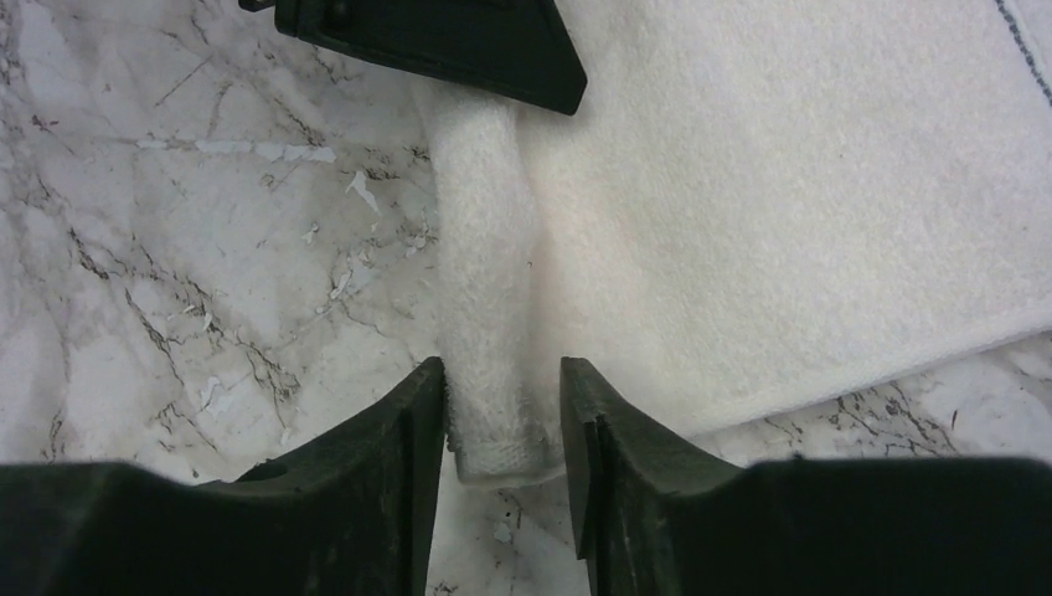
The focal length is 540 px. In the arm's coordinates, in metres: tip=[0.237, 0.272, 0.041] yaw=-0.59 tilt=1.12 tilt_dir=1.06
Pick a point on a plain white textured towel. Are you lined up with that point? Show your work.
Plain white textured towel: at (761, 235)
Spot straight below the gripper: (505, 367)
Offset right in the picture: about 0.075 m
Offset up in the picture: about 0.039 m
Picture right, in the arm's axes = (cos(yaw), sin(yaw)) = (cos(-0.59), sin(-0.59)) = (0.831, -0.556)
Picture up, in the arm's axes = (-sin(yaw), cos(yaw)) = (0.556, 0.831)
Move = offset right * picture right + offset up * picture up = 0.075 * (0.831, -0.556) + 0.039 * (0.556, 0.831) = (0.084, -0.009) m
Target = tip + move = (0.237, 0.272) + (0.084, -0.009) = (0.321, 0.263) m
Distance to move = sqrt(0.084^2 + (-0.009)^2) = 0.084 m
Lined up (within 0.02 m)? 0.084 >= 0.02, so no
